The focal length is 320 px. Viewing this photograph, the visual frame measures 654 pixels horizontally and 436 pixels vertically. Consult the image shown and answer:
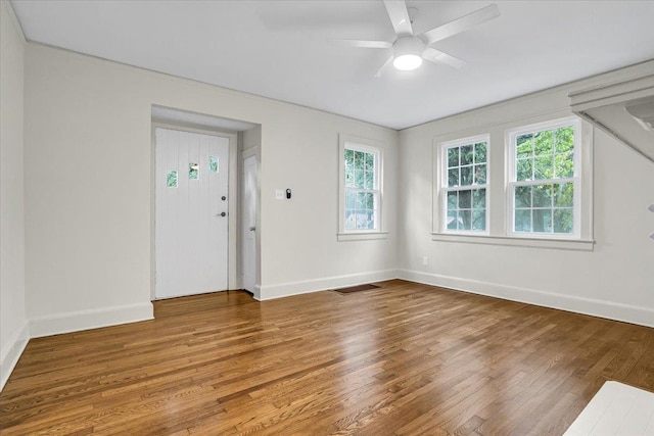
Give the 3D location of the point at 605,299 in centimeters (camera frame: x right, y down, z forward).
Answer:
(292, 86, 340)

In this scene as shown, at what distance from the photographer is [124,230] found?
3.20m

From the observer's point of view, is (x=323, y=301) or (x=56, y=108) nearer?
(x=56, y=108)

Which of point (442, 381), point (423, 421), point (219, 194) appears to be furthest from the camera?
point (219, 194)

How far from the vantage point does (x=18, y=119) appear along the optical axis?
261 cm

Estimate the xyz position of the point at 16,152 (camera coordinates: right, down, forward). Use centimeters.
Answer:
(-244, -51, 255)

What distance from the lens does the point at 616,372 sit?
2182 mm

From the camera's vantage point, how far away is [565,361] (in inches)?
92.0

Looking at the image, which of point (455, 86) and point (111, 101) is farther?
point (455, 86)

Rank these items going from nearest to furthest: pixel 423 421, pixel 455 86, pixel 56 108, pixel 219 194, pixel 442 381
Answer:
pixel 423 421 → pixel 442 381 → pixel 56 108 → pixel 455 86 → pixel 219 194

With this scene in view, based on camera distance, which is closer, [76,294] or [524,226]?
[76,294]

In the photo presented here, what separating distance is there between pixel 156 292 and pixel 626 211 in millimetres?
5336

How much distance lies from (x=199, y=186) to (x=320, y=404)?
339 centimetres

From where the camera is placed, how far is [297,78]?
3553 millimetres

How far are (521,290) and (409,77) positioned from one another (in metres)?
2.92

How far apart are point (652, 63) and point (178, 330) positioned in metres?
5.04

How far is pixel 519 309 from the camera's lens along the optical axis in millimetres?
3680

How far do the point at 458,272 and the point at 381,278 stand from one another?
47.7 inches

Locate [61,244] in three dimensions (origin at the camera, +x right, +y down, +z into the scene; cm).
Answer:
(-237, 24, 290)

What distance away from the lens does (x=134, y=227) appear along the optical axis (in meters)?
3.26

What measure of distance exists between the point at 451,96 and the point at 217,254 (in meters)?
3.71

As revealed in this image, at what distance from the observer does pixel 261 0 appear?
2277 mm

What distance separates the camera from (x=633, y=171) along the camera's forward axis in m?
3.23
